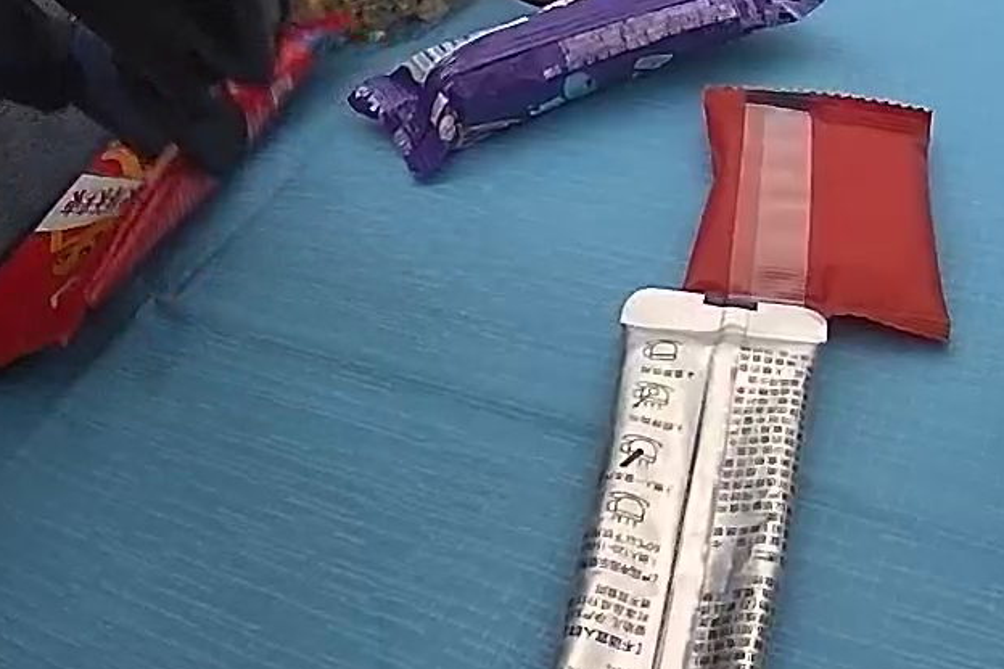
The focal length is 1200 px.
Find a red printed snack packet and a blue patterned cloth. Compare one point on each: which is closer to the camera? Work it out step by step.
Red printed snack packet: pixel (816, 205), depth ≈ 26.0 cm
Blue patterned cloth: pixel (192, 582), depth ≈ 21.4 cm
Depths: 21.4 < 26.0
Closer: blue patterned cloth
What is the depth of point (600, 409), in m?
0.24
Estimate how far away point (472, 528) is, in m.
0.22
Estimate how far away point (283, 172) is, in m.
0.29
